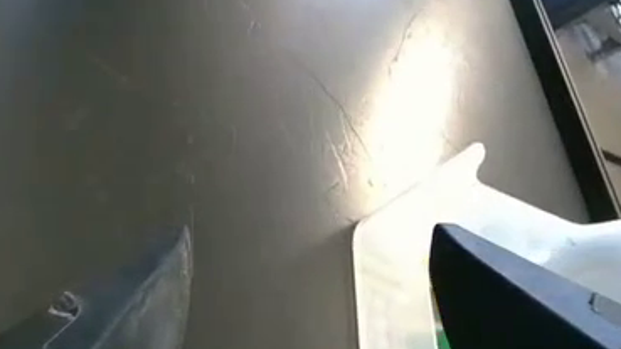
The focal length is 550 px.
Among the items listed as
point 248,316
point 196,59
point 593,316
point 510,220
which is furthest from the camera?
point 510,220

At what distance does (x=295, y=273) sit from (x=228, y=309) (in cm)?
4.5

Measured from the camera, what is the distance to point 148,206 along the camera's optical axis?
23.5 cm

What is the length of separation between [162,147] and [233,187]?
4.1 cm

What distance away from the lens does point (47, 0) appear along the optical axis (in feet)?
0.79

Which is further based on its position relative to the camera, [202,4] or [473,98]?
[473,98]

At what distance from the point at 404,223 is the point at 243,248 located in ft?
0.26

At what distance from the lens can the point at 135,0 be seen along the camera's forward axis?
0.900 ft

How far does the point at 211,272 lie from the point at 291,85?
0.436 feet

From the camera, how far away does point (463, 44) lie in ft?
1.65

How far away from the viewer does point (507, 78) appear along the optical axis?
0.53 meters

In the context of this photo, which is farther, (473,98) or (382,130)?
(473,98)

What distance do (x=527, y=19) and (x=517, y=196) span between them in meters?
0.25

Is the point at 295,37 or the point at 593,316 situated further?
the point at 295,37

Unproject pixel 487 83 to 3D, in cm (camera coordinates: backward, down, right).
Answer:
(-50.0, -8.2, 15.8)

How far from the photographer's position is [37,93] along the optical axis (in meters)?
0.22

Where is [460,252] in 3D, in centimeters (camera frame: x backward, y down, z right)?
(-9.4, 1.3, 2.5)

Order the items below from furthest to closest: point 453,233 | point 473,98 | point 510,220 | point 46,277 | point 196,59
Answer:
point 473,98 > point 510,220 > point 196,59 > point 46,277 > point 453,233

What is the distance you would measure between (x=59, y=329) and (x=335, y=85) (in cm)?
30.5

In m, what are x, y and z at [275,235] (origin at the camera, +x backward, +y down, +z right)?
(-0.276, 0.030, -0.018)

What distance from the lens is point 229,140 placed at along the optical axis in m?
0.28

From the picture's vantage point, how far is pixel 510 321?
0.08 meters

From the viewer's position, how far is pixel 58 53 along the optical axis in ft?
0.77
